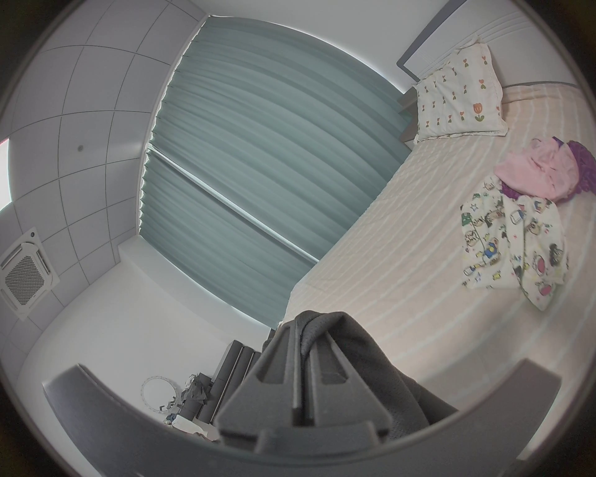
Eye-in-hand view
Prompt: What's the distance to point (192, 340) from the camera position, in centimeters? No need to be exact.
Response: ~187 centimeters

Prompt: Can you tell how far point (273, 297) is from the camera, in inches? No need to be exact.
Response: ~84 inches

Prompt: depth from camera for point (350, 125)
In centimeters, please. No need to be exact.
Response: ~115 centimeters

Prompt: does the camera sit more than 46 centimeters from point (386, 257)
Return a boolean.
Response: true

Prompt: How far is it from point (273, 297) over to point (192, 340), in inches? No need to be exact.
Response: ~56 inches

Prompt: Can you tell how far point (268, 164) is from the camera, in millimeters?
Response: ~1391 millimeters

